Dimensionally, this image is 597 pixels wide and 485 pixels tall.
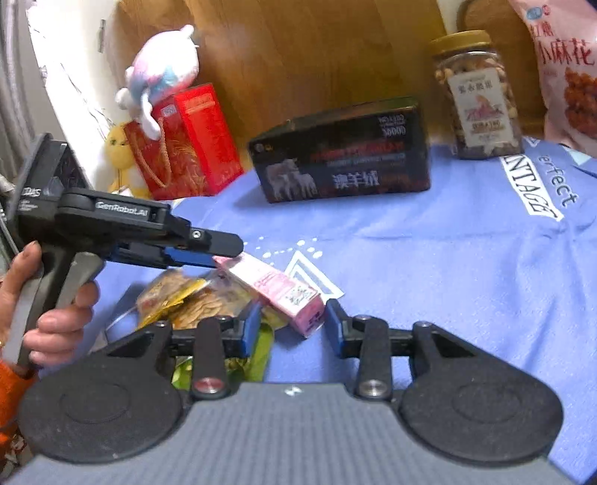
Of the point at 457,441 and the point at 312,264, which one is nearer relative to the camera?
the point at 457,441

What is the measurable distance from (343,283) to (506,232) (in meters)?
0.125

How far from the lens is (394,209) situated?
24.1 cm

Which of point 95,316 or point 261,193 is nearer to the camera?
point 95,316

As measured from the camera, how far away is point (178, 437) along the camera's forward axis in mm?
39

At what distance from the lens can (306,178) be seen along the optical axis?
1.008 ft

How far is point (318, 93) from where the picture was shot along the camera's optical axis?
16.27 inches

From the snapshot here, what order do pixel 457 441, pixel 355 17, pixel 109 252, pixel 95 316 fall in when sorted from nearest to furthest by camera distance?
pixel 457 441
pixel 109 252
pixel 95 316
pixel 355 17

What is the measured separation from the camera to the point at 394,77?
344mm

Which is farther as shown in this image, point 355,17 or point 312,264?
point 355,17

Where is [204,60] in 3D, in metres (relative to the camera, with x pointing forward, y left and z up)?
(0.445, 0.170, 0.350)

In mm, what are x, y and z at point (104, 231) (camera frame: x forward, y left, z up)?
(158, 127, 6)

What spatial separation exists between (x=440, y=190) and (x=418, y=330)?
0.204 meters

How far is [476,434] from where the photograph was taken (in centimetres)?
3.4

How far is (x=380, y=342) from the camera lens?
7.9 centimetres

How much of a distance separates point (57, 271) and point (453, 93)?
419mm

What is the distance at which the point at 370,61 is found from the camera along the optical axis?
343 mm

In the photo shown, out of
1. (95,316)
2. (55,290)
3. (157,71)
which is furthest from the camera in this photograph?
(157,71)

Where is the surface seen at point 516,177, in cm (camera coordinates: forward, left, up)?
(20.4, -22.4, 6.1)

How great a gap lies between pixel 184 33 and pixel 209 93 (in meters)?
0.138

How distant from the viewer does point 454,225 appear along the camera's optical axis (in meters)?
0.187

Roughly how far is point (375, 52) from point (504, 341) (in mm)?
400

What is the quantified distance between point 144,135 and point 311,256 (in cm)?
44.0
